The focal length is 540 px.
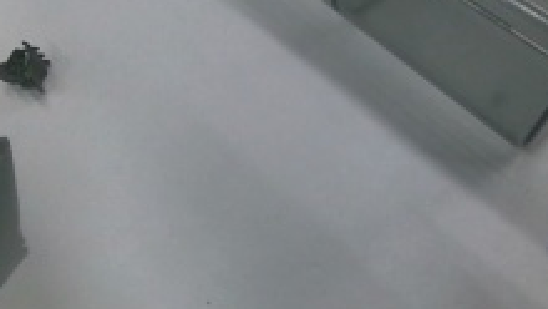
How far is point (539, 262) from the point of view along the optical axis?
12.7cm

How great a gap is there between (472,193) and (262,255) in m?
0.05

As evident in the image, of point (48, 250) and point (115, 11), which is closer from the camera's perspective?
point (48, 250)

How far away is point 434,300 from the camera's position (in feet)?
0.41

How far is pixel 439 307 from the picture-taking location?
0.411 feet

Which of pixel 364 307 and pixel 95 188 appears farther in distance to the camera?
pixel 95 188

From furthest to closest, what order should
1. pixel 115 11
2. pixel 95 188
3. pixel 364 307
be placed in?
1. pixel 115 11
2. pixel 95 188
3. pixel 364 307

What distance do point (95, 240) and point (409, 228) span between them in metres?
0.08

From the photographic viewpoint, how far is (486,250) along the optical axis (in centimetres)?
13.0

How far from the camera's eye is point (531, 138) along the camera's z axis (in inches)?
5.05

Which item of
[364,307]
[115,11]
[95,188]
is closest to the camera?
[364,307]

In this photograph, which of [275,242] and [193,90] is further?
[193,90]

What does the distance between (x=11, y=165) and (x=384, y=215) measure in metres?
0.09

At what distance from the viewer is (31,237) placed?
14.2 cm

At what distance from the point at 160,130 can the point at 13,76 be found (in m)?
0.05

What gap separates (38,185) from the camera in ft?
0.49

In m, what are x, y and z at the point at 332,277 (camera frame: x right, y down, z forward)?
(0.013, 0.029, 0.130)

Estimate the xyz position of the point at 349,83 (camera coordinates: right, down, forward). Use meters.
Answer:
(0.021, -0.020, 0.153)

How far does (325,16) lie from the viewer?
6.45 inches

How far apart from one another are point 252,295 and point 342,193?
3.4 centimetres

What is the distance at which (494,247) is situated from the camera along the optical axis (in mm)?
130

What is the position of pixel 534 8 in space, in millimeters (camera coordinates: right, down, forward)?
(74, -42, 157)
